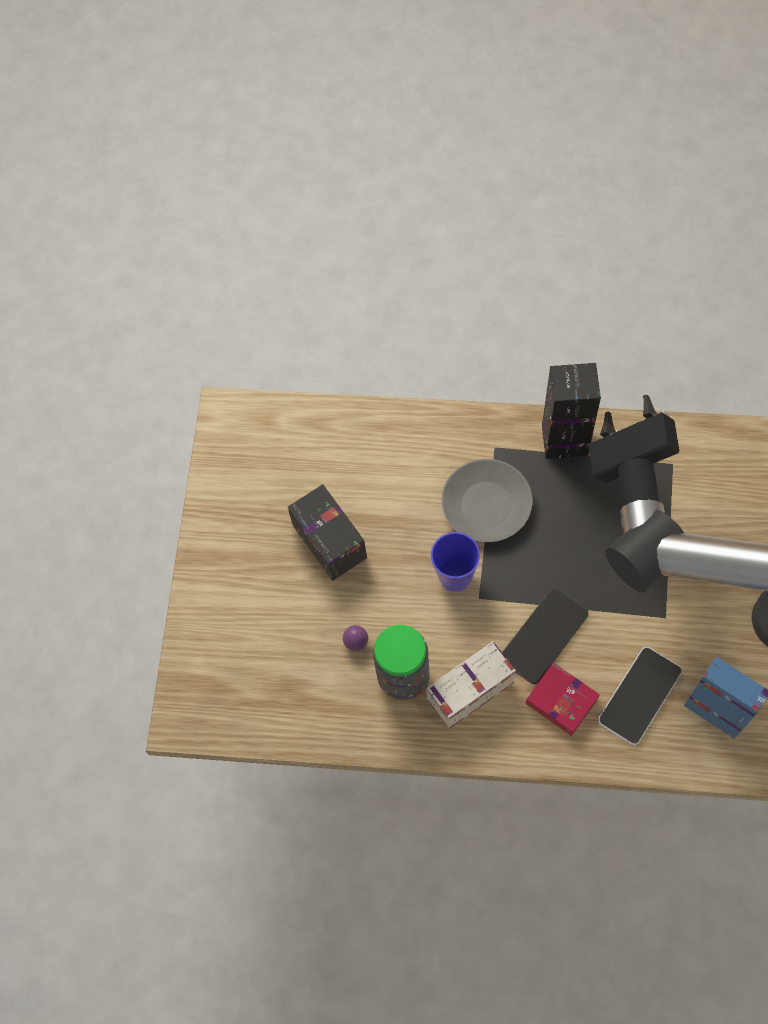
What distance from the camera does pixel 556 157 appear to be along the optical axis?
3553mm

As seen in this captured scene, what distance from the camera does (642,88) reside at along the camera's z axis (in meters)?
3.628

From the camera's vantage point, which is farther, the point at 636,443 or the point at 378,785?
the point at 378,785

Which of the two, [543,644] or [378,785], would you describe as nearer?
[543,644]

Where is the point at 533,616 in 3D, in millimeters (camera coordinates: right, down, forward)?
(248, 173, 2171)

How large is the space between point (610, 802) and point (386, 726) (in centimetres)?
95.7

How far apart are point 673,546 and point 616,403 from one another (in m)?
1.371

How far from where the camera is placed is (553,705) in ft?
6.858

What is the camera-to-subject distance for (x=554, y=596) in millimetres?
2183

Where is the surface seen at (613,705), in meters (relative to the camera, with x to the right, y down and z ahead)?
(0.369, 0.311, 2.108)

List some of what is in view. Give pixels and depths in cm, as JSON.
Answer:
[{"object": "phone", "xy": [640, 696], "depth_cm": 211.1}]

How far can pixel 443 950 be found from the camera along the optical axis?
9.132 feet

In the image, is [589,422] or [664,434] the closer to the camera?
[664,434]

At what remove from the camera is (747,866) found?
2819mm

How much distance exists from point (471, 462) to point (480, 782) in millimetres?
948

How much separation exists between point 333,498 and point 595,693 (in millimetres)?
534

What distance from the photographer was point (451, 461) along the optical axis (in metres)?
2.296

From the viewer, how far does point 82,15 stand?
12.557ft
